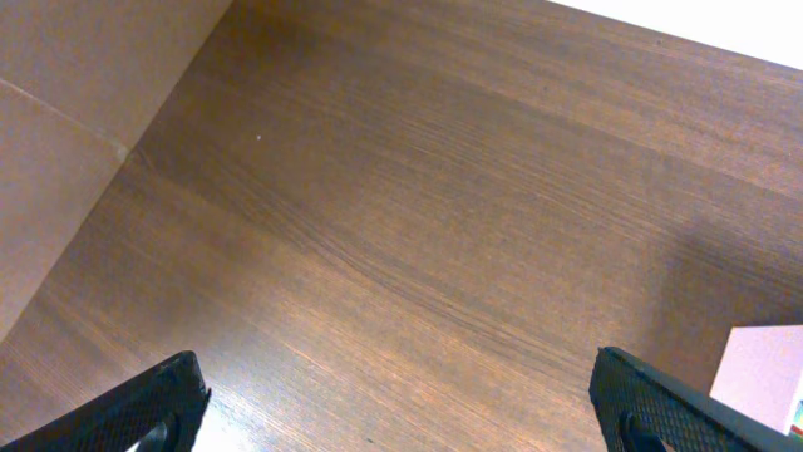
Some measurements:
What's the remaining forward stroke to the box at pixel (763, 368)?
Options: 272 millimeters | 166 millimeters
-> 166 millimeters
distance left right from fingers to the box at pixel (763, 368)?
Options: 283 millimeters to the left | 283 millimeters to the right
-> 283 millimeters to the right
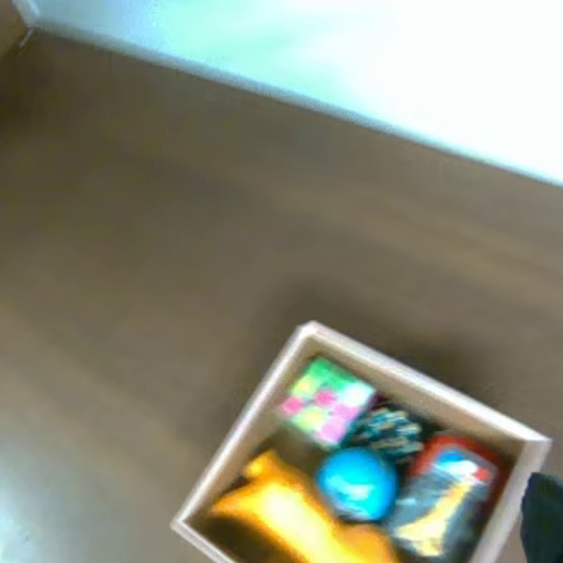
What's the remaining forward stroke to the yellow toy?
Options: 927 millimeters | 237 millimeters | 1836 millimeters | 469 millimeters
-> 237 millimeters
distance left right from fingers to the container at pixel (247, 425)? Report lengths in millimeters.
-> 14 millimeters to the right
